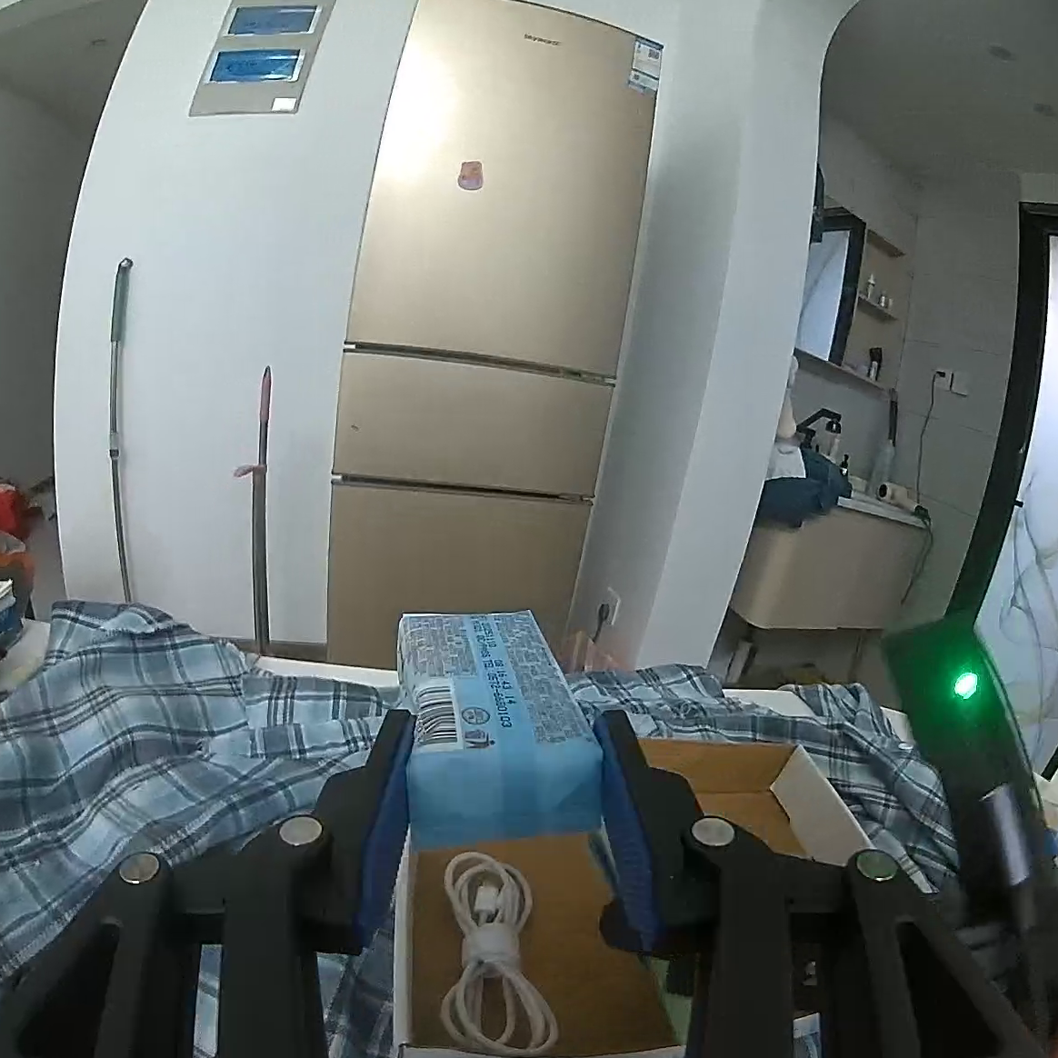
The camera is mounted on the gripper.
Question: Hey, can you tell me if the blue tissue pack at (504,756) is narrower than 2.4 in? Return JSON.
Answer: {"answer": true}

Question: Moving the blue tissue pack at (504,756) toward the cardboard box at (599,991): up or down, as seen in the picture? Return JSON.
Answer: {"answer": "down"}

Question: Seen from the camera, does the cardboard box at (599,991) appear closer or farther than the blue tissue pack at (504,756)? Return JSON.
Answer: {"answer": "farther"}

